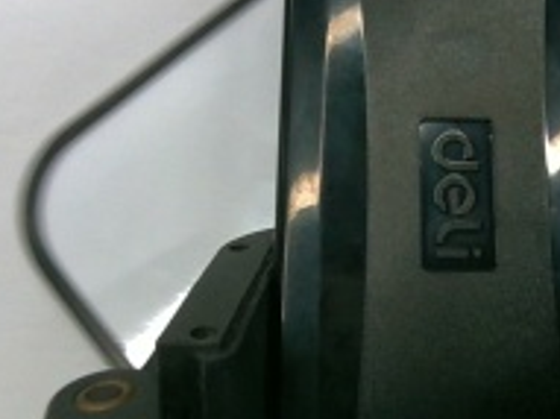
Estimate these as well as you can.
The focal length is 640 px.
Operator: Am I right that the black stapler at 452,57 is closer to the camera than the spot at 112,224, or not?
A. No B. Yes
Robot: B
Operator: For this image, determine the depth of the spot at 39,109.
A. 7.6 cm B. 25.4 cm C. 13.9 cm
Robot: C
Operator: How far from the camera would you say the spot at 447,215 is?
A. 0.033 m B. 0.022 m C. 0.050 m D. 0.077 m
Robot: D
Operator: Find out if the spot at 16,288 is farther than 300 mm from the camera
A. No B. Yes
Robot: A
